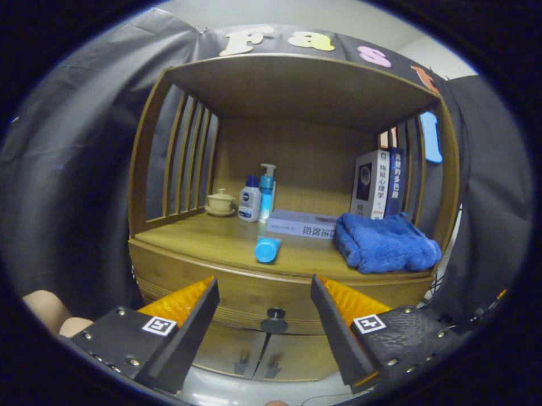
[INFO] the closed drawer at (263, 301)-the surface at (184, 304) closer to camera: The surface at (184, 304).
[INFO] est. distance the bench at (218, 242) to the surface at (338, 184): 0.418 m.
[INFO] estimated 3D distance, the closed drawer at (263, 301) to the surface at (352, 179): 0.489 m.
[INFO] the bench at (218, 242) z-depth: 0.315 m.
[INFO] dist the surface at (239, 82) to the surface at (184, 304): 0.444 m.
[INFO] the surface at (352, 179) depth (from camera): 0.549 m.
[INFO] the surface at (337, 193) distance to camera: 0.559 m.
